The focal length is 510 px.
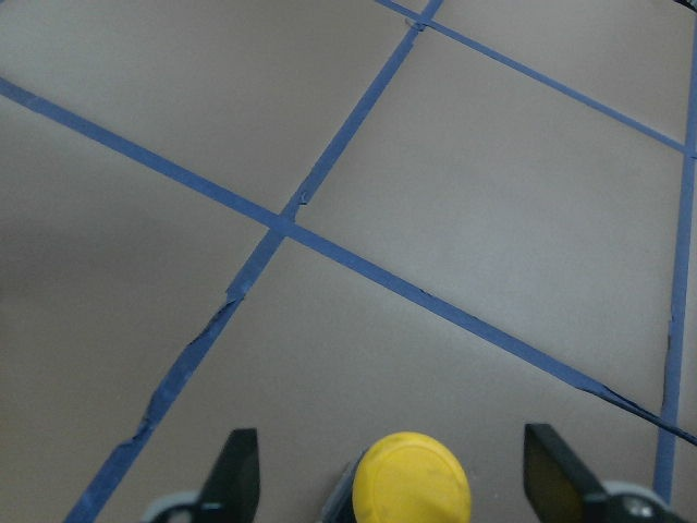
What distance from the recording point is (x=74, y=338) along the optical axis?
235mm

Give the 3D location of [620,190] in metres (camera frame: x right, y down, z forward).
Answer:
(0.203, -0.055, 0.379)

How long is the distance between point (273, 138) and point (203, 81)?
0.063 meters

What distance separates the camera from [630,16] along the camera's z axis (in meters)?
0.509

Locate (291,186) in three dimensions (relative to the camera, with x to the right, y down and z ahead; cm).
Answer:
(-3.5, -4.6, 30.6)

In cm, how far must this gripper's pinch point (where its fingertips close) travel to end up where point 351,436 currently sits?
8.9

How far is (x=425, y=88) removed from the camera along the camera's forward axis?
1.242ft

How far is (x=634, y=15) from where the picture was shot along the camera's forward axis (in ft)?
1.682

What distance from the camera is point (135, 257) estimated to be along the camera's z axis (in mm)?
260

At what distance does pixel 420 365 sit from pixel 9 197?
231 millimetres

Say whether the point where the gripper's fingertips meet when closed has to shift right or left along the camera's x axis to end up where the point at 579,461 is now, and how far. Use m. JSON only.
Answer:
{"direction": "right", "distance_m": 0.045}

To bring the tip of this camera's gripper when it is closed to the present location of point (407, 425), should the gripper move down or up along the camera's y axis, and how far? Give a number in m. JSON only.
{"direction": "down", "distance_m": 0.024}

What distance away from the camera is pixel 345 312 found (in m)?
0.276

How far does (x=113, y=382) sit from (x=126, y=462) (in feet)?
0.117

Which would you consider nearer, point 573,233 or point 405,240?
point 405,240

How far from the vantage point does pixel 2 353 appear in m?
0.224

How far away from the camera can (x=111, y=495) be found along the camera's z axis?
0.209m

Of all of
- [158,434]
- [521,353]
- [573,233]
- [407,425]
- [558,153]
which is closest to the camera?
[158,434]

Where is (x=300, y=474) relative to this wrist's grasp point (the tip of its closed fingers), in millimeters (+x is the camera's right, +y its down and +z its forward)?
(-35, 39, 70)

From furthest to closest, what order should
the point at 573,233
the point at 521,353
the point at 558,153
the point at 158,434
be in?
the point at 558,153, the point at 573,233, the point at 521,353, the point at 158,434

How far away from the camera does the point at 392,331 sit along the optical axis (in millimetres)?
277

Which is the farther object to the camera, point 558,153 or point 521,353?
point 558,153

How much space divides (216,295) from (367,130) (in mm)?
158

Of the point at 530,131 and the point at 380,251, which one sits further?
the point at 530,131

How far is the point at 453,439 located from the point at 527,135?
0.239 m

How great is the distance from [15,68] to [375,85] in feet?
0.745

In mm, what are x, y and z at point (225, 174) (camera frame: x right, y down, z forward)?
(-73, -52, 298)
